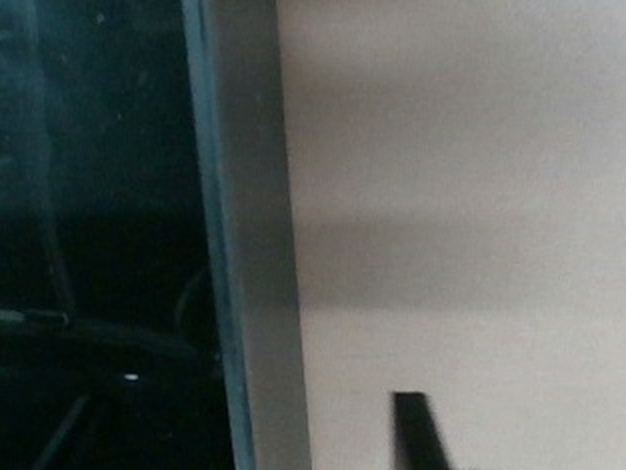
Assess if point (233, 325) is at a larger distance from the camera than point (325, 33).

No.

Which of point (317, 43) and point (129, 405) is at the front, depth-wise?

Point (317, 43).

In this picture, how far from the camera is point (207, 289)? I need it in cm.

24.8 centimeters.

Report the depth value at point (579, 263). I need it in cm.

22.5 centimeters.

Distance from point (233, 325) to point (317, 43)? I need it in cm.

9.9 centimeters.

depth of point (147, 299)
I need it in cm.

25.3 centimeters.

